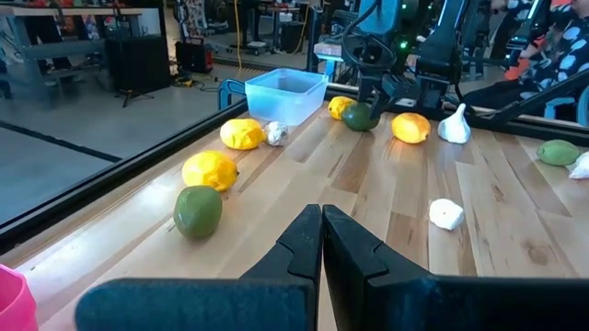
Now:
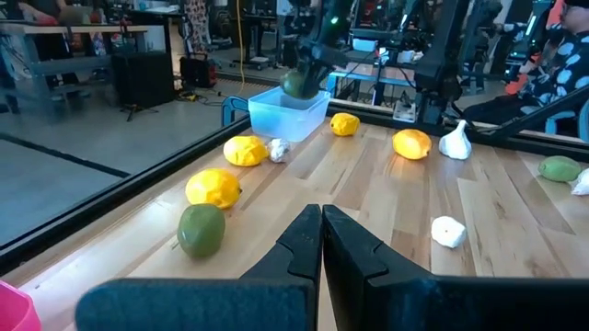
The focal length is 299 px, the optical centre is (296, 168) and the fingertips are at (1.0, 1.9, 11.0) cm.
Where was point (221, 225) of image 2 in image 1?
[218, 207]
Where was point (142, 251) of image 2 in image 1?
[138, 233]
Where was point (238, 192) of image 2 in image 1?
[235, 175]
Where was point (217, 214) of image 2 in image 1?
[214, 197]
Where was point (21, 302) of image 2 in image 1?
[15, 283]
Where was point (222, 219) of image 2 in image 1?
[219, 201]
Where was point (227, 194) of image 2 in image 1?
[224, 176]
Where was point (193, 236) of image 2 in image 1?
[190, 219]
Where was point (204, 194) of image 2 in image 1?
[201, 176]
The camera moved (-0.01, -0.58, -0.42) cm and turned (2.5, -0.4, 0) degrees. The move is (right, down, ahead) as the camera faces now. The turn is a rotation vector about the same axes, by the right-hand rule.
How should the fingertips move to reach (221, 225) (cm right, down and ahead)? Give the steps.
In image 1: (218, 207)
Lens distortion: small
With the camera's turn undone = (218, 207) rotated by (-2.5, 0.4, 0) degrees = (220, 220)
Shift in y = 220 - 225 = -5 px, too small to triangulate
Depth by eye ~ 30.6 cm
Right of the camera = (x - centre x) * depth / focal length = (221 - 296) * 30.6 / 299 = -7.7 cm
Down from the camera = (y - centre y) * depth / focal length = (225 - 168) * 30.6 / 299 = 5.8 cm
From the fingertips = (right, down, depth) - fingertips = (-7.7, 5.8, 30.6) - (1.0, 1.9, 11.0) = (-8.7, 3.9, 19.6) cm
Is that point where the fingertips would close? no
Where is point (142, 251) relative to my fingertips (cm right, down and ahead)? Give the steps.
In image 1: (138, 233)
Lens distortion: small
With the camera's turn undone = (138, 233) rotated by (-2.5, 0.4, 0) degrees = (139, 247)
Shift in y = 247 - 251 = -4 px, too small to triangulate
Depth by eye ~ 30.1 cm
Right of the camera ~ -15.7 cm
Down from the camera ~ 8.5 cm
From the fingertips = (right, down, depth) - fingertips = (-15.7, 8.5, 30.1) - (1.0, 1.9, 11.0) = (-16.7, 6.6, 19.1) cm
Is that point where the fingertips would close? no
